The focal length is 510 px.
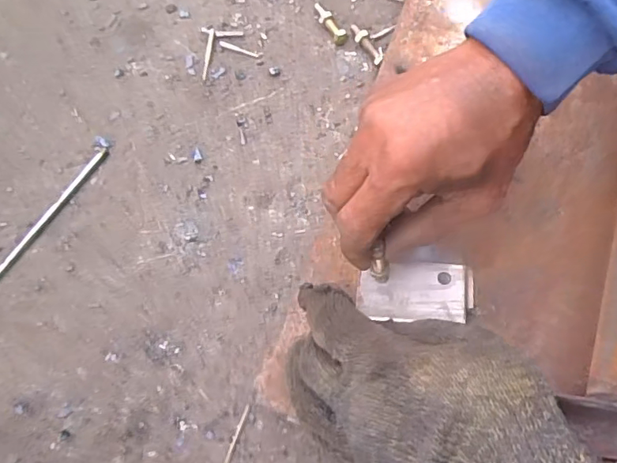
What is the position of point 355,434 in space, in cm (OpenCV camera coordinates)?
(2.1, 9.1, 22.8)

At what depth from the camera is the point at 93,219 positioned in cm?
38.3

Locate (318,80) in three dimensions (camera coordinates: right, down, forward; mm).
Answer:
(9, -123, 417)

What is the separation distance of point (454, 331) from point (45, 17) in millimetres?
421

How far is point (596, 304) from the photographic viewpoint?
1.009 ft

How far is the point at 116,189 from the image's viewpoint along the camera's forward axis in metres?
0.39

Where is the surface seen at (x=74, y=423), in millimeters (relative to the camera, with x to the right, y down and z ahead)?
(-144, 119, 333)

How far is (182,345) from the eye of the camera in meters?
0.35

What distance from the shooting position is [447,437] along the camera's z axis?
0.20 m

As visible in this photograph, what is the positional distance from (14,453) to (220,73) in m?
0.30

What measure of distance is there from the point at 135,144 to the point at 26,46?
13.3 centimetres

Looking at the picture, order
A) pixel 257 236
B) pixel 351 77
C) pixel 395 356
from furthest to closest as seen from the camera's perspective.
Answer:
pixel 351 77
pixel 257 236
pixel 395 356

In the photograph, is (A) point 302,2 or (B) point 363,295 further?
(A) point 302,2

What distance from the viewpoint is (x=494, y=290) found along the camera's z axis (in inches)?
12.54

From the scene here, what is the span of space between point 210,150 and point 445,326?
0.23 m

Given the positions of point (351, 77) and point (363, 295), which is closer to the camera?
point (363, 295)

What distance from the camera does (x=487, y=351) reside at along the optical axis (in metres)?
0.23

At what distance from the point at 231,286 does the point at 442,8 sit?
10.40 inches

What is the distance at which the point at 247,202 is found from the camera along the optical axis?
1.251 ft

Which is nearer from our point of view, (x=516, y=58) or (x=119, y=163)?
(x=516, y=58)

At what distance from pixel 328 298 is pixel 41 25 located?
35.7cm

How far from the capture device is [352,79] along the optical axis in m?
0.42

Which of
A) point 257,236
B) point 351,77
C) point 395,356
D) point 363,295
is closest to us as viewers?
point 395,356
